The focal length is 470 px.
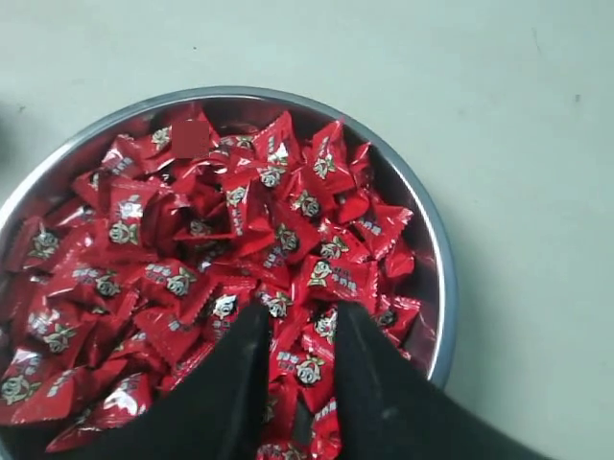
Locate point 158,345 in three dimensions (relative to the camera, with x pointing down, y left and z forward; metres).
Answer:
(0.065, 0.070, 0.226)

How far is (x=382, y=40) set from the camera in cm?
35.7

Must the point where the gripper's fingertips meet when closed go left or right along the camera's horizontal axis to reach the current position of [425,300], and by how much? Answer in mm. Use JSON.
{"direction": "right", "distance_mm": 61}

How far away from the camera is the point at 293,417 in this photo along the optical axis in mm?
221

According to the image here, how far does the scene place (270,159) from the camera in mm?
271

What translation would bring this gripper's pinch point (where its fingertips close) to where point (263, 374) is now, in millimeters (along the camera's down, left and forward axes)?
(4, 9, -17)

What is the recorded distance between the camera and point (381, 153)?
0.262 metres

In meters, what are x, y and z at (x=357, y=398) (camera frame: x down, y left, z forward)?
(0.035, -0.009, 0.087)

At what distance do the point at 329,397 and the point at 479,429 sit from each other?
17.2cm

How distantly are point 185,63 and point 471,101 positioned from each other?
20.5 centimetres

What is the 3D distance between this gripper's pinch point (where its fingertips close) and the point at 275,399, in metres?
0.119

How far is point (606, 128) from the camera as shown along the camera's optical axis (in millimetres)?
320

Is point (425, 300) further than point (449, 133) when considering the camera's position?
No

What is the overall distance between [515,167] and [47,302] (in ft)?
0.914

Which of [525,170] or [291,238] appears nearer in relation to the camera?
[291,238]

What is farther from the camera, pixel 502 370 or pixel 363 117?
pixel 363 117

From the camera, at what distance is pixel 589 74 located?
1.122ft

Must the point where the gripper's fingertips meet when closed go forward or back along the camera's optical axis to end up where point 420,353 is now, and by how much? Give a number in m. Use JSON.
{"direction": "forward", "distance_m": 0.105}

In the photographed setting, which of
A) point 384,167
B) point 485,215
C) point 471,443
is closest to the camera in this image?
point 471,443

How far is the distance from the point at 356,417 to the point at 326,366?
0.148 m

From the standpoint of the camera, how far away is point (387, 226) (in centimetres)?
25.0

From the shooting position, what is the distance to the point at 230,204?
0.801 feet

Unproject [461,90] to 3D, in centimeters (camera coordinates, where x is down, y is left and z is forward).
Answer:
(-8.3, -11.0, 33.4)

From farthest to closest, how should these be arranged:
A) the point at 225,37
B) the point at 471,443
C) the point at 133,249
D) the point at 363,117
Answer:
the point at 225,37 > the point at 363,117 > the point at 133,249 > the point at 471,443

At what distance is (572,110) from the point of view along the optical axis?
326mm

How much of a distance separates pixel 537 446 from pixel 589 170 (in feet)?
0.564

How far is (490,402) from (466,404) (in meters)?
0.012
